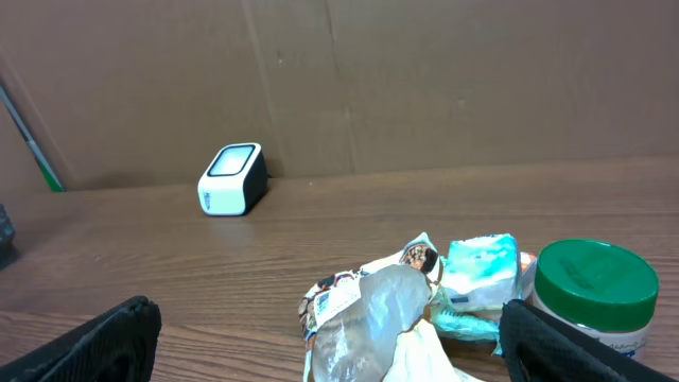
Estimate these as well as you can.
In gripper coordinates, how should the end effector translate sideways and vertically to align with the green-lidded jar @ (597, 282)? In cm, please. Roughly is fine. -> 16 to the right and 7 down
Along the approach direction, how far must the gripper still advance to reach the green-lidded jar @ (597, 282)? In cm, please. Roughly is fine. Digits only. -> 10
